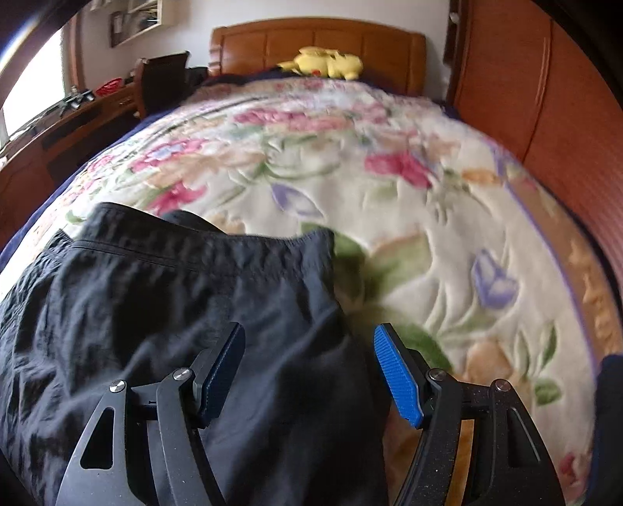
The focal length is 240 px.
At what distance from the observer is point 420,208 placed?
11.98 inches

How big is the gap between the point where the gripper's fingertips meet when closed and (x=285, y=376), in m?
0.035

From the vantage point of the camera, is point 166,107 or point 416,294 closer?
point 416,294

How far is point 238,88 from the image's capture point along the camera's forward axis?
3.359 ft

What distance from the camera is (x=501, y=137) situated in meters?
0.667

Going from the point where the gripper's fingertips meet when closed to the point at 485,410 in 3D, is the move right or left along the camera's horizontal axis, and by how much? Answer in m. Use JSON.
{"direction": "right", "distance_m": 0.058}

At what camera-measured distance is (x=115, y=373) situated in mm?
123

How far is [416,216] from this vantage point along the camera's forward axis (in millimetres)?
292

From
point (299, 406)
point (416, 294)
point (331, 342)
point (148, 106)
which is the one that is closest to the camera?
point (299, 406)

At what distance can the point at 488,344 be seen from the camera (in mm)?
170

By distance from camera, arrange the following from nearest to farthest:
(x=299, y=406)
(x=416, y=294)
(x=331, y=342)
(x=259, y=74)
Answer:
(x=299, y=406), (x=331, y=342), (x=416, y=294), (x=259, y=74)

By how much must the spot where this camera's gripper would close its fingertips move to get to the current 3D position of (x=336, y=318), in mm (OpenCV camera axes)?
(17, -1, 45)

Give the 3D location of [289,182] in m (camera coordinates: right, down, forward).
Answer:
(-0.035, -0.133, 0.359)

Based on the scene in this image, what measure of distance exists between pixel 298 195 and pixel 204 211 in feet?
0.446

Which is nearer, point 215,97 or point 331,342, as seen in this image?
point 331,342

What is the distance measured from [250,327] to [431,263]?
0.613 ft

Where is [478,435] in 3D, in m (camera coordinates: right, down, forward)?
(0.055, 0.055, 0.053)

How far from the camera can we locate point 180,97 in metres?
0.995

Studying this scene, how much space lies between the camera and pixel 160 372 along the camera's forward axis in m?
0.136

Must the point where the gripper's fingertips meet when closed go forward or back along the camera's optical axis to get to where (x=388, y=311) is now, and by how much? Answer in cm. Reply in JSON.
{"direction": "forward", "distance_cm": 7.6}

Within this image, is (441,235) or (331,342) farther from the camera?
(441,235)

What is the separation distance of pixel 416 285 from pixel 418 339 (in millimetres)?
58

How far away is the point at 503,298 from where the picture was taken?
202 millimetres

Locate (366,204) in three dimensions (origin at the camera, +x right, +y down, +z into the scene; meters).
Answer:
(0.072, -0.087, 0.313)

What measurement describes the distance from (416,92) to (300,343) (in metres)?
1.800

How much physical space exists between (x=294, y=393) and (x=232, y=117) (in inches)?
32.63
